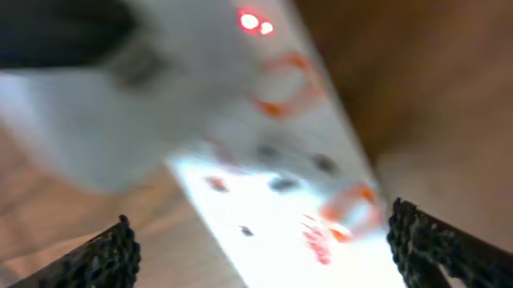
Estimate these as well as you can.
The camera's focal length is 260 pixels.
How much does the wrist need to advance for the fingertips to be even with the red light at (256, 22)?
0.8 inches.
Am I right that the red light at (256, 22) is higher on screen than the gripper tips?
Yes.
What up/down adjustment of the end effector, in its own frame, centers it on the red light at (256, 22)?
2.8 inches up.
